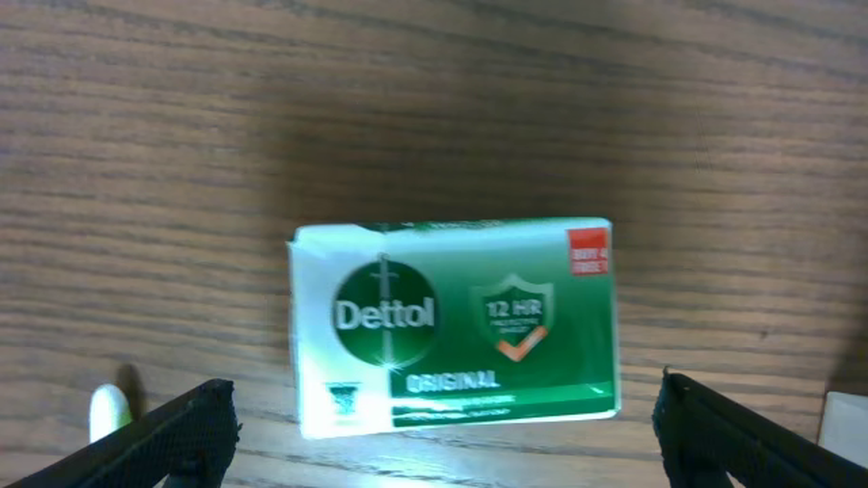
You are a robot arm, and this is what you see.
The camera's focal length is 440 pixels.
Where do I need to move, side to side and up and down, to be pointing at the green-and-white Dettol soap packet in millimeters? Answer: right: 6 millimetres / up: 4 millimetres
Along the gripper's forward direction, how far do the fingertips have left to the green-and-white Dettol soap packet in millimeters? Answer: roughly 21 millimetres
